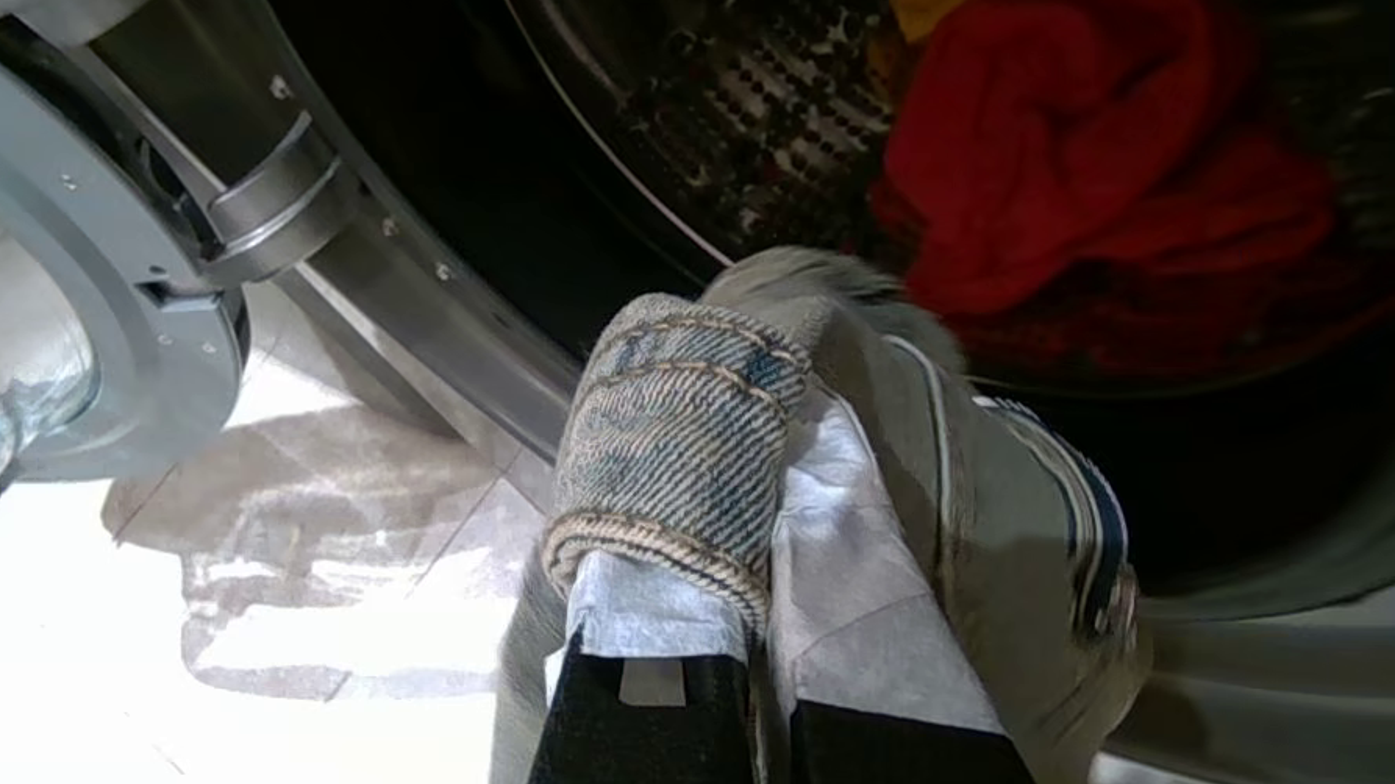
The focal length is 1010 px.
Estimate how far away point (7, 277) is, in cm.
47.9
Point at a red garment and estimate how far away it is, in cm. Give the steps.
Position in the image: (1086, 149)
Endpoints: (885, 152), (1256, 107)
Span in pixels = sqrt((1256 - 885)^2 + (152 - 107)^2) = 374 px
Physical span: about 20.3 cm
Depth = focal length * physical span / span in pixels = 1010 * 20.3 / 374 = 54.8 cm
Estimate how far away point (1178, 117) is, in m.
0.52
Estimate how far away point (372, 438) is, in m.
1.04
